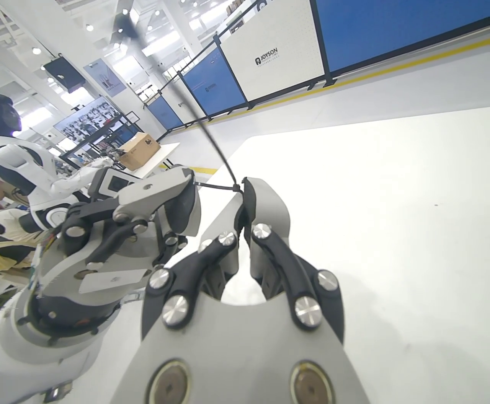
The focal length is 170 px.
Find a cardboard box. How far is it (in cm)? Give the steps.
Pixel: (140, 149)
Edge pixels: (123, 164), (151, 136)
Span in the image = √((151 - 123)² + (164 - 136)²) = 40 px
Physical span ≈ 36.2 cm
Distance from the camera = focal length · physical span / span in the image = 170 · 36.2 / 40 = 153.9 cm
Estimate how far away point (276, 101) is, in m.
2.645
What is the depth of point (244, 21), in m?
2.219
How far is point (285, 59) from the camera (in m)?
2.221
